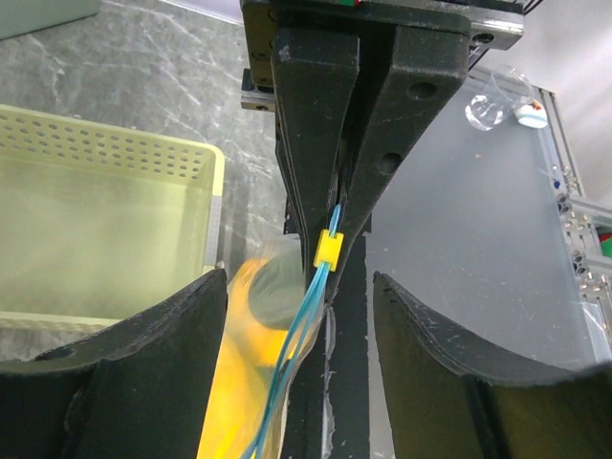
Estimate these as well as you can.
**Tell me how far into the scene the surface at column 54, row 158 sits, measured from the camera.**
47.9 cm

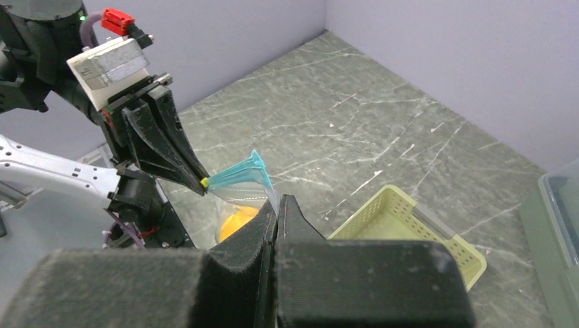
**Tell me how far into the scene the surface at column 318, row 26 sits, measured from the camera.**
100.9 cm

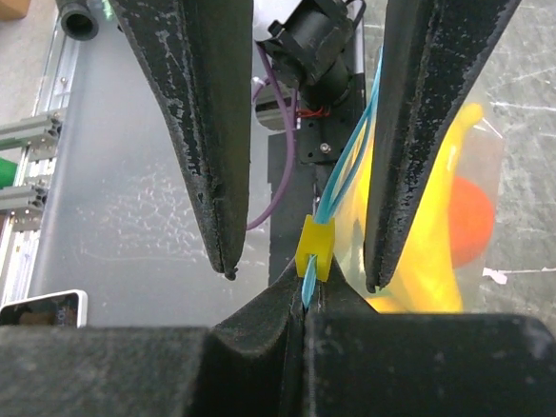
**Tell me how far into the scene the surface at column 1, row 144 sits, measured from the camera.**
76.5 cm

